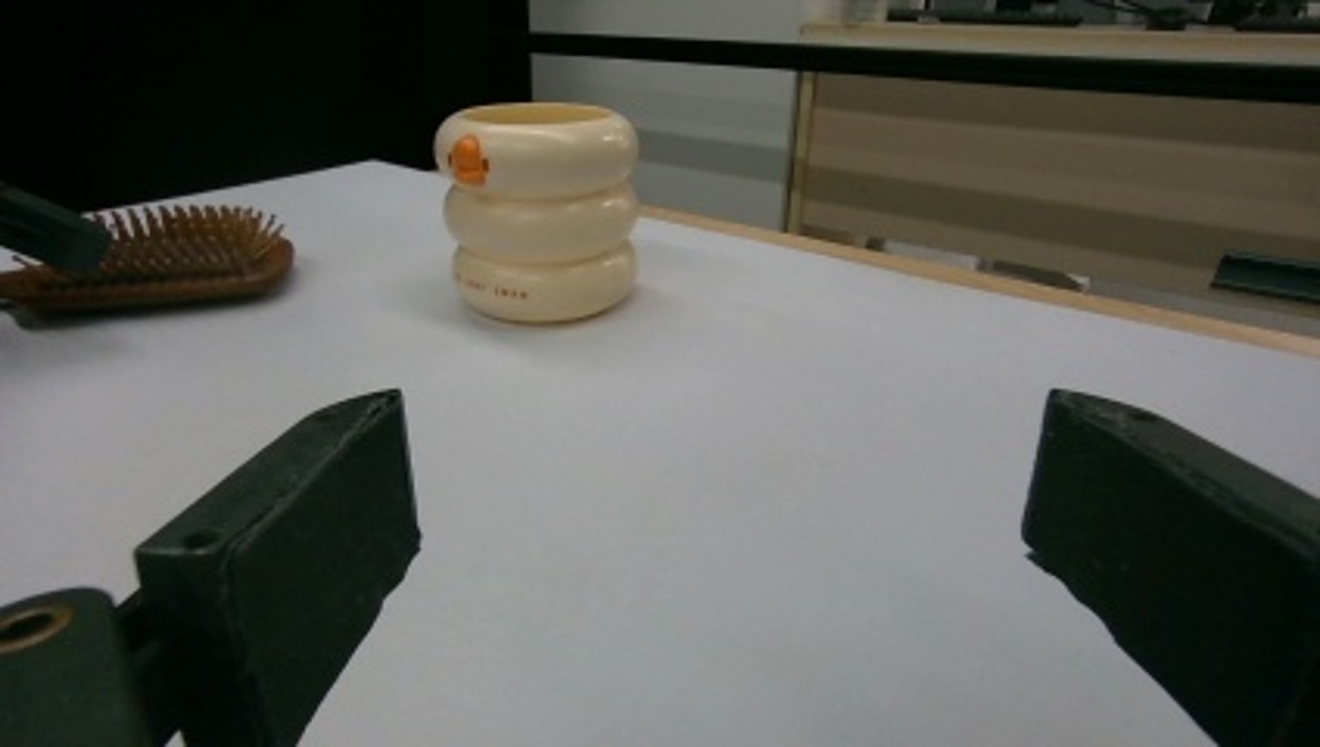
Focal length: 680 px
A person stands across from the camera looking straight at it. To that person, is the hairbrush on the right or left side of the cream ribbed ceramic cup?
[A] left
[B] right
[B]
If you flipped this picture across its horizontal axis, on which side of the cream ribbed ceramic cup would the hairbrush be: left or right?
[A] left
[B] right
[A]
